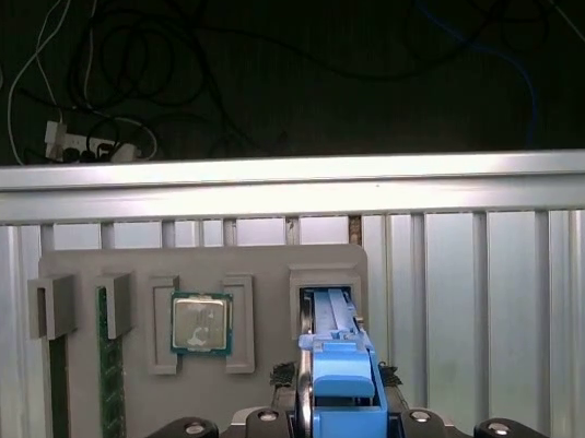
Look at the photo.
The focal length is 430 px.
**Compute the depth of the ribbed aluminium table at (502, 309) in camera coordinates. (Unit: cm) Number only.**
27.1

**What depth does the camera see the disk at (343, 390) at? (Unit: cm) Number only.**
12.2

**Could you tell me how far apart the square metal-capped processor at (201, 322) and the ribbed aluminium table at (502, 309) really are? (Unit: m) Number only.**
0.188

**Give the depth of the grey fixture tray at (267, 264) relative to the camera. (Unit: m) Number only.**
0.268

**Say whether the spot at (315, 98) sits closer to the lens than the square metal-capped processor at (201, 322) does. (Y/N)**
N

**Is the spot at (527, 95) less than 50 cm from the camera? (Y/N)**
N

